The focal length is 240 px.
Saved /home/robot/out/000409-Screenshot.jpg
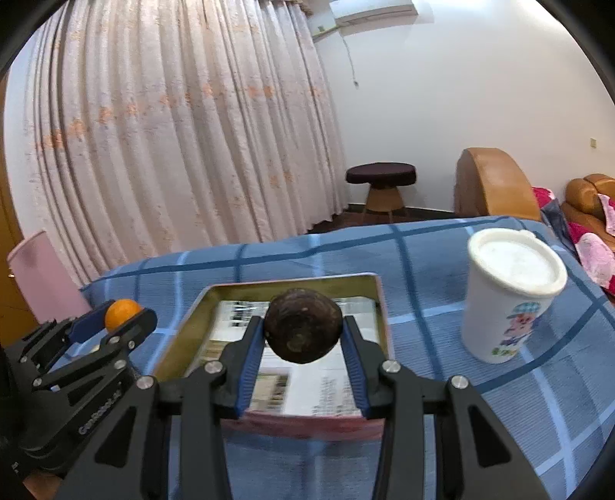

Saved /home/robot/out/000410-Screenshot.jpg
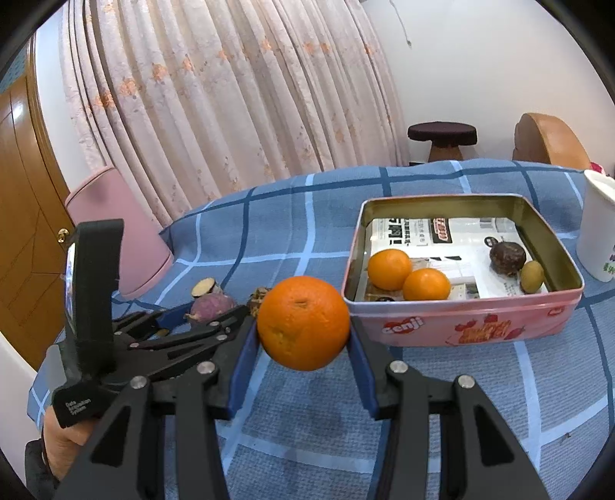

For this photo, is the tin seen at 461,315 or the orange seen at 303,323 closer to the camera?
The orange.
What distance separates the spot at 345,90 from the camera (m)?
1.41 m.
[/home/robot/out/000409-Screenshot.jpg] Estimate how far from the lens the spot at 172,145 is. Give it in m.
0.98 m.
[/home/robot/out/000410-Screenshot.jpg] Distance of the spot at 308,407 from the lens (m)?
0.14 m.
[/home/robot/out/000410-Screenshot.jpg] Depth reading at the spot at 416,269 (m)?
0.21 m.
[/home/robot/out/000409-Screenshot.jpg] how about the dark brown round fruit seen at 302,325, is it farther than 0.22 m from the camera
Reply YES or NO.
NO.
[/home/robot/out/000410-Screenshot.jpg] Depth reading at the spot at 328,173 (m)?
0.32 m.
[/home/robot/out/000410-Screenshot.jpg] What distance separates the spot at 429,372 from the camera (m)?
0.13 m.
